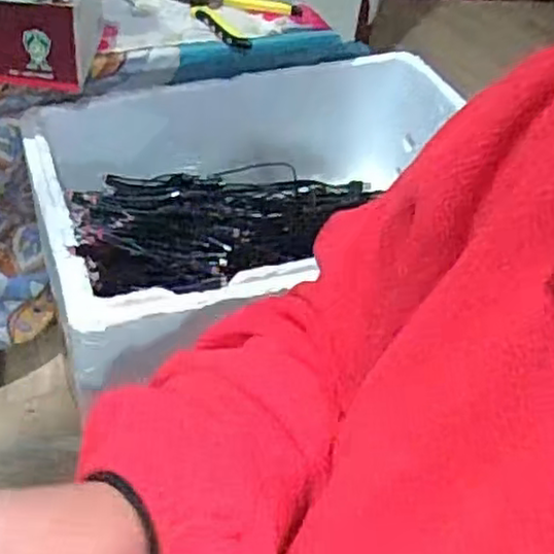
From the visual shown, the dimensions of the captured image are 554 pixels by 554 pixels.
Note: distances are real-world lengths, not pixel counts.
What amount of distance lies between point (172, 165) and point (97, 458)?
0.663 meters

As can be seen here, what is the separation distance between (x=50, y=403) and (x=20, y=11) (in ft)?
2.008

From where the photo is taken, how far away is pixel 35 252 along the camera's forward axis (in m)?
0.974

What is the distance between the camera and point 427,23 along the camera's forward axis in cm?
201.6

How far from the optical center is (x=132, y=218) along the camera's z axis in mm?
687

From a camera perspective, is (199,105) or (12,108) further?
(199,105)

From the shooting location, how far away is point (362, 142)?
1.027 meters

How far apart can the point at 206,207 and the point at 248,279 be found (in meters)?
0.092

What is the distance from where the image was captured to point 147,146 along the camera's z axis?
893mm

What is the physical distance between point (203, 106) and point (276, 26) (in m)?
0.131

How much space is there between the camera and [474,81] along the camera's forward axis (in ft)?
6.311

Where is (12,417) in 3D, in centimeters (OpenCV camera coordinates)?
(-39.1, 20.8, 106.9)

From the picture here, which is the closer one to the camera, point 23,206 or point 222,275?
point 222,275

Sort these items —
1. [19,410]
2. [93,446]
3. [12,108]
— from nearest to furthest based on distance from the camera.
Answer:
[93,446], [12,108], [19,410]

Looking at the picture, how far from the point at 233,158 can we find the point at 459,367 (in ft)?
2.418

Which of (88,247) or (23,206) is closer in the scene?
(88,247)

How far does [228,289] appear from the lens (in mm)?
668

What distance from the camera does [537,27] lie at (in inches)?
79.90

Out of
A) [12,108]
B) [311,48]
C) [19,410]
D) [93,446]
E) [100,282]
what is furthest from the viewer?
[19,410]

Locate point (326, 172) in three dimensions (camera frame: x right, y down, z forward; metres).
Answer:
(0.069, -0.148, 1.029)

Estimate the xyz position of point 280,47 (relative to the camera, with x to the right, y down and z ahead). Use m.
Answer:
(0.004, -0.273, 0.855)

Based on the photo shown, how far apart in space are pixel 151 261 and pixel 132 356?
0.296 ft

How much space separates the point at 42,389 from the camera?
1.079 metres
